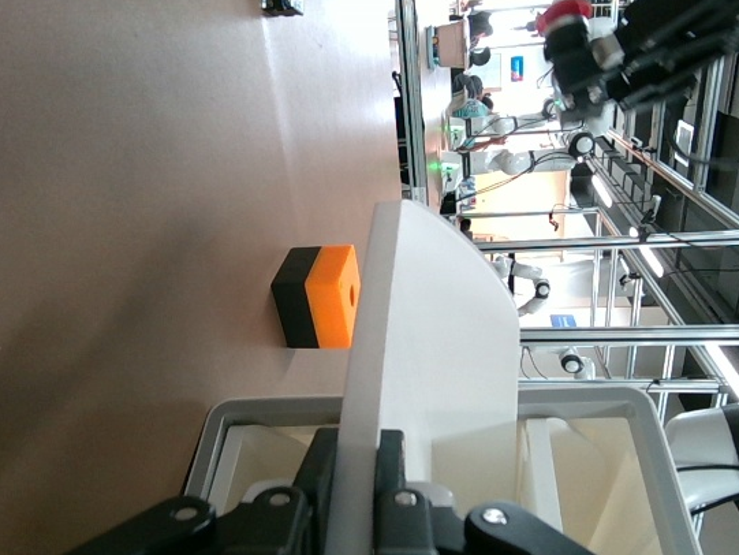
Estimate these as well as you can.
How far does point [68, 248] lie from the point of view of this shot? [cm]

24.9 cm

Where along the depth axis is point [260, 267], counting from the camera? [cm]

46.1 cm

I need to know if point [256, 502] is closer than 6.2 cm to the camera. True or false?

false

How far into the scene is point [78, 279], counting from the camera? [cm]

25.4 cm

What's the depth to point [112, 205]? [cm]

27.9 cm

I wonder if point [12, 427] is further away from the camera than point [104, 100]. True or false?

false

